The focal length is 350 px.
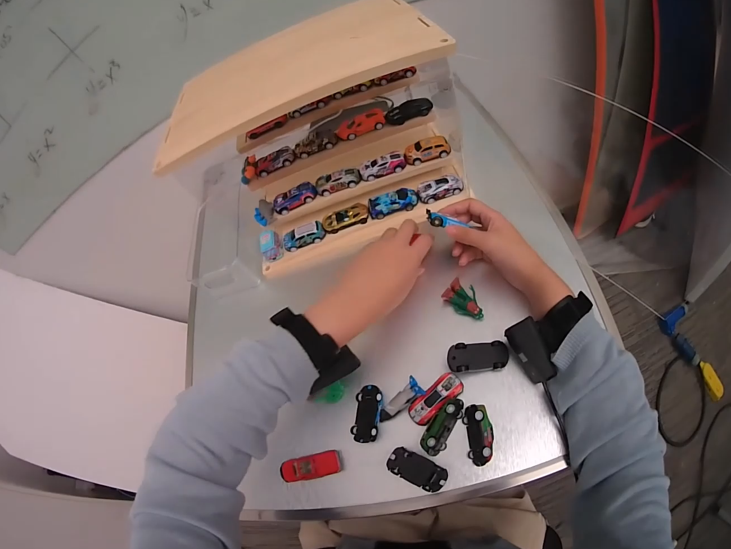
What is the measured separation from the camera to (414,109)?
1.449 ft

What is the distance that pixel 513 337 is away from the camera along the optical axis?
0.336m

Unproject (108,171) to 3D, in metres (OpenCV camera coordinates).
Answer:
(-0.633, -0.269, 0.665)

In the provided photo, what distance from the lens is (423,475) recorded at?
0.310 metres

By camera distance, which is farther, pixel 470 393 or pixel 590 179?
pixel 590 179

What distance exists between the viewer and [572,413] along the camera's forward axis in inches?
11.24

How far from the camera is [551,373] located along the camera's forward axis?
0.309 metres

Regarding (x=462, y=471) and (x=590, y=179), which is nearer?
(x=462, y=471)

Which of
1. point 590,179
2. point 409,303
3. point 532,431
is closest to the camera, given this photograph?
point 532,431

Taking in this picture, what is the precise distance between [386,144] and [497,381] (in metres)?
0.336

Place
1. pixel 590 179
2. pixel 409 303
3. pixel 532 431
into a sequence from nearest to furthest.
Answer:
1. pixel 532 431
2. pixel 409 303
3. pixel 590 179

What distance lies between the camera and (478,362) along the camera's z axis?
350mm

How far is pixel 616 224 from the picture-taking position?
3.241 ft

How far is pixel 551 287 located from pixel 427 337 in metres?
0.158

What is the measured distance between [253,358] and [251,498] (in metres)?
0.304

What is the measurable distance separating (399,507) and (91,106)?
0.979 m

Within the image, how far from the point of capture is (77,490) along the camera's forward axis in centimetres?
119.7

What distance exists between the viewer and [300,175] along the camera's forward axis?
591mm

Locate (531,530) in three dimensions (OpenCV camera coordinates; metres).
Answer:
(0.284, 0.392, 0.388)

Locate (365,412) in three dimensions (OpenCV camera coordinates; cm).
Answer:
(0.3, 15.1, 36.1)

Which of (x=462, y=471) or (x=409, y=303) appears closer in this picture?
(x=462, y=471)

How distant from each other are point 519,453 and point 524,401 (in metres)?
0.056

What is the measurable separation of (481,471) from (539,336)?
0.152 m
